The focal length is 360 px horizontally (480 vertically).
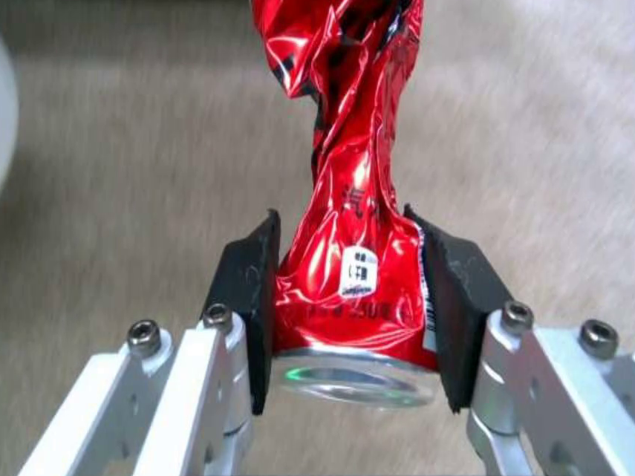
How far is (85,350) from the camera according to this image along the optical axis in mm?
353

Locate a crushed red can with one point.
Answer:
(348, 287)

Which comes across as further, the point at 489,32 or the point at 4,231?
the point at 489,32

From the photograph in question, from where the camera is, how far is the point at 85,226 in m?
0.41

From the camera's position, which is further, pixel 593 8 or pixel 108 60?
pixel 593 8

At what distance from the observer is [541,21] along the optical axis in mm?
800

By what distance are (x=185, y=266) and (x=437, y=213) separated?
13.08 inches

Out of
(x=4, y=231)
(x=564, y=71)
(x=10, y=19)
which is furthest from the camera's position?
(x=564, y=71)

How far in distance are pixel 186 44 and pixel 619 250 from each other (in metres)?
0.69

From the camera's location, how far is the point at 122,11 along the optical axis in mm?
569

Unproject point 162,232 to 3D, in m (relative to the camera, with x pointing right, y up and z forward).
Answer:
(-0.182, 0.005, 0.422)

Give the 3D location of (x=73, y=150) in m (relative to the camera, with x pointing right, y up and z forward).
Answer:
(-0.304, 0.082, 0.445)

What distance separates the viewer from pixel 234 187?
0.47 metres

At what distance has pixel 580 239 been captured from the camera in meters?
0.53

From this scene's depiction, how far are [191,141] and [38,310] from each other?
0.744 ft

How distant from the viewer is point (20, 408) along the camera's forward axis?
0.32m

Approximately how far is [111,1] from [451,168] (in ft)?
1.87

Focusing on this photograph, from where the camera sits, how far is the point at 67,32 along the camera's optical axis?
0.53m
